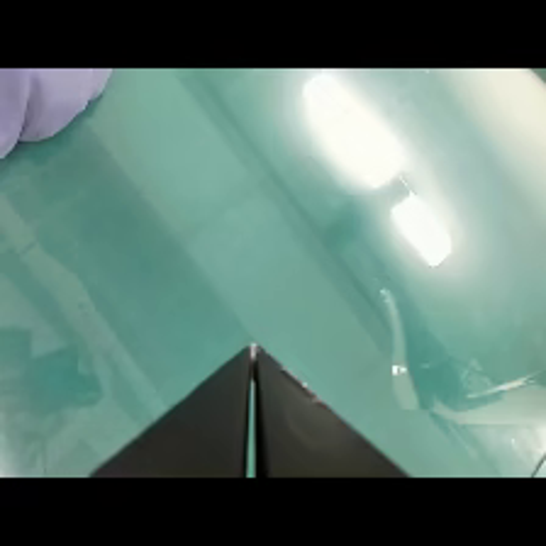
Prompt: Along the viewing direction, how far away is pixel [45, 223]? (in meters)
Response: ~0.430 m

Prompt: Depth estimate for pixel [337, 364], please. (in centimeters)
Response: ~49.8 cm

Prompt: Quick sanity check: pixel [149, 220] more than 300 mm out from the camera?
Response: yes

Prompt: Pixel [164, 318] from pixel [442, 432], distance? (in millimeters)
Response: ~275 mm

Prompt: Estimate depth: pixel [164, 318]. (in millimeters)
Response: ~448 mm

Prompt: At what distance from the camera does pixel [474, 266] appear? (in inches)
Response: ~22.7 in

